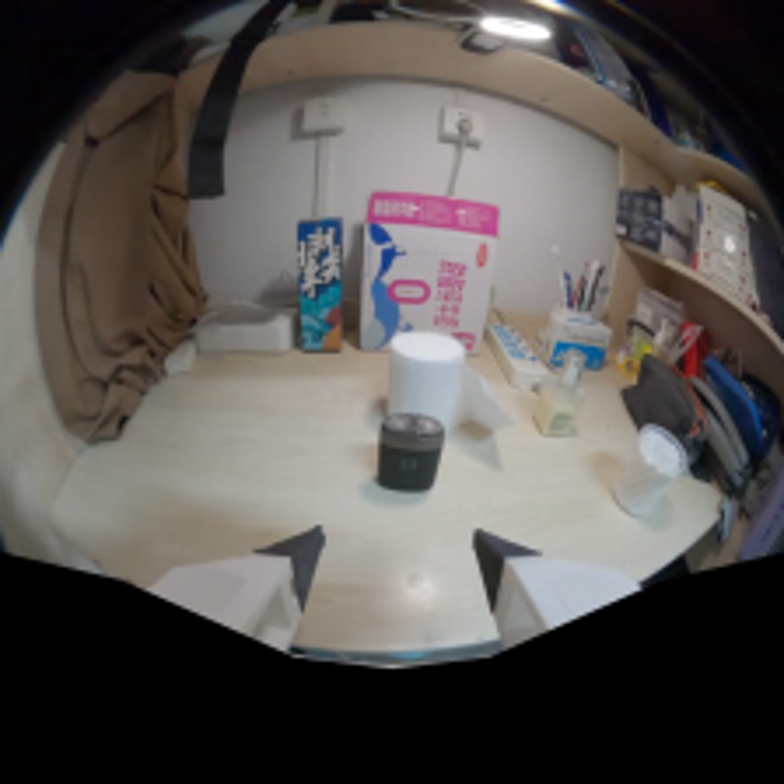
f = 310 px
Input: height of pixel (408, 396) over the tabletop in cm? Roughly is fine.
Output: Its height is 6 cm.
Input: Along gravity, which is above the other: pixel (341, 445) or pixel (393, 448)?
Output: Pixel (393, 448) is higher.
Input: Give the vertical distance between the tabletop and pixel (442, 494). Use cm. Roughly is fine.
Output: Its height is 0 cm.
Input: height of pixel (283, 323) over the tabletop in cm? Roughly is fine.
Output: It's 6 cm up.
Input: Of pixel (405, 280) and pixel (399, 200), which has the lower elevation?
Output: Pixel (405, 280) is lower.
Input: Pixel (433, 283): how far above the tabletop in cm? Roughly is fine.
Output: It's 13 cm up.
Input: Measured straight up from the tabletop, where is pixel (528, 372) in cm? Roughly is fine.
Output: It's 3 cm up.
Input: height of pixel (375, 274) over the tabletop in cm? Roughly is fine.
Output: Its height is 14 cm.
